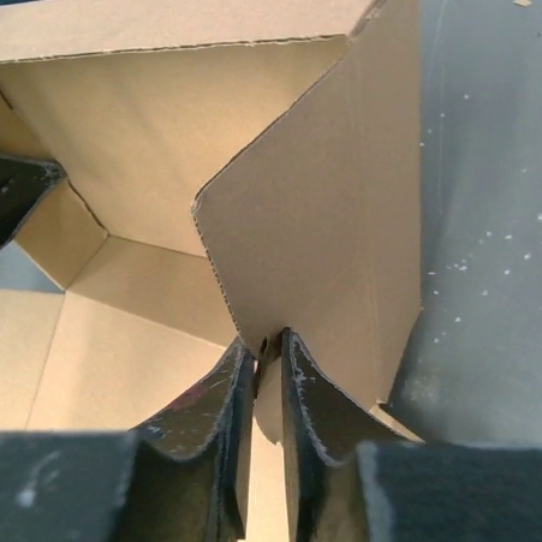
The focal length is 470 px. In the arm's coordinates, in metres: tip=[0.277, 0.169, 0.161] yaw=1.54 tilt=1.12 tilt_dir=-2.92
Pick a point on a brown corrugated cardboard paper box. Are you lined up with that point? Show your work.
Brown corrugated cardboard paper box: pixel (248, 112)
Spot straight below the gripper: (385, 353)
Gap right in the image ≈ -0.026 m
Gap up in the image ≈ 0.100 m
Image right, in the arm's axes = (cos(yaw), sin(yaw)) = (cos(1.54), sin(1.54)) = (0.031, 1.000)
Image up, in the arm's axes = (-sin(yaw), cos(yaw)) = (-1.000, 0.031)
Move = gap right × image right + gap up × image up = -0.026 × (0.031, 1.000) + 0.100 × (-1.000, 0.031) = (-0.101, -0.023) m
Target = tip + move = (0.277, 0.169) + (-0.101, -0.023) = (0.176, 0.146) m
Length of the move = √((-0.101)² + (-0.023)²) = 0.104 m
Lined up (within 0.02 m)? 0.104 ≥ 0.02, so no
